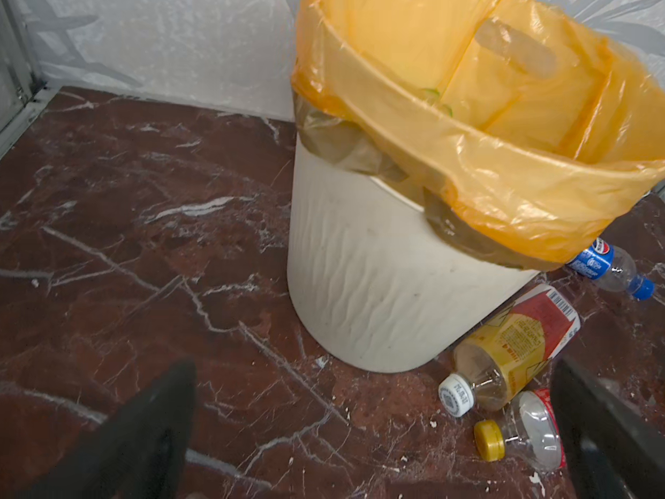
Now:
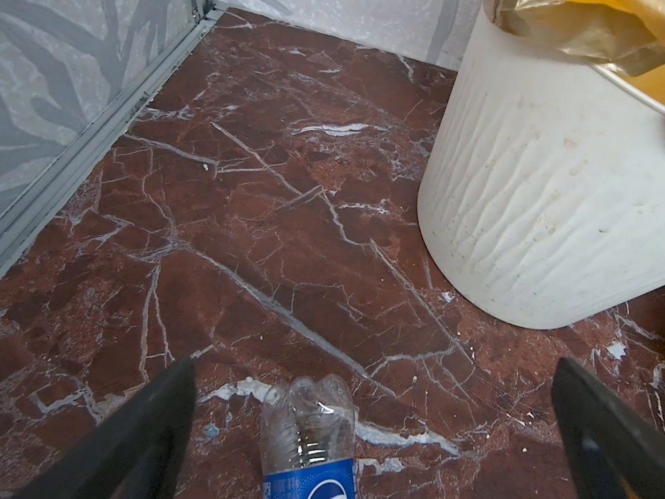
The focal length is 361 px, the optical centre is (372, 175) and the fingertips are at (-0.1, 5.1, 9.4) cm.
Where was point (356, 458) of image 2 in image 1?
out of view
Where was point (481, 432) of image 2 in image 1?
[359, 493]
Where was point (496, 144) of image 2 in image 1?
[324, 231]
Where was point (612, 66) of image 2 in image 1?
[380, 177]
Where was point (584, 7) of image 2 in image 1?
[354, 127]
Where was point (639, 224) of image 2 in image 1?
[438, 287]
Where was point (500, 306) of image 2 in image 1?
[368, 360]
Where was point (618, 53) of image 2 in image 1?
[382, 166]
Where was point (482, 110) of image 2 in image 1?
[308, 202]
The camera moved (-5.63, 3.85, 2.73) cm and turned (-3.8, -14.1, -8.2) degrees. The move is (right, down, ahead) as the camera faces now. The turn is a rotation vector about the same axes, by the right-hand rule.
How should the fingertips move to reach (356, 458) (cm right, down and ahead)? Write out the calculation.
In image 1: out of view, so can't triangulate
Estimated depth ≈ 26.4 cm
Right of the camera ≈ -1.1 cm
Down from the camera ≈ 19.3 cm
From the fingertips = (right, down, depth) - fingertips = (-1.1, 19.3, 26.4) - (-0.1, 5.1, 9.4) = (-1.0, 14.2, 17.0) cm
Between the fingers? no
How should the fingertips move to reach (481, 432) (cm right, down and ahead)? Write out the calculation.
In image 1: (359, 493)
Lens distortion: small
Without the rotation = (359, 493) rotated by (3.8, 14.1, 8.2) degrees = (405, 456)
Parallax in x = 405 - 481 = -76 px
Pixels from centre = 405 - 372 = 33 px
Depth = (focal length × move right - pixels from centre × move ahead) / parallax = (361 × (-5.63) - 33 × 2.73) / (-76) = (-2032.43 - 90.09) / (-76) = -2122.52 / (-76) = 27.9 cm
Right of the camera ≈ 8.4 cm
Down from the camera ≈ 18.6 cm
From the fingertips = (right, down, depth) - fingertips = (8.4, 18.6, 27.9) - (-0.1, 5.1, 9.4) = (8.5, 13.5, 18.5) cm
Between the fingers? no
